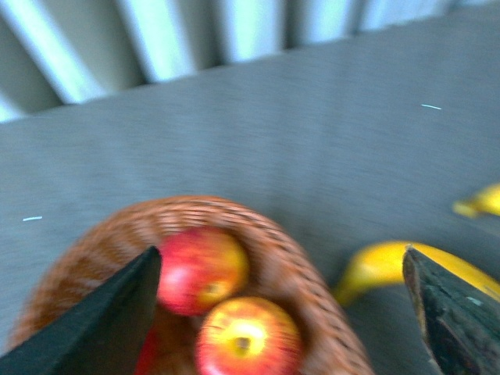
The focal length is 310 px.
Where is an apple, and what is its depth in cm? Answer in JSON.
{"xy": [248, 336], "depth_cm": 20.9}
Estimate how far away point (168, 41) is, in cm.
44.8
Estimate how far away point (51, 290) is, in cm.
25.1
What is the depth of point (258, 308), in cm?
22.5
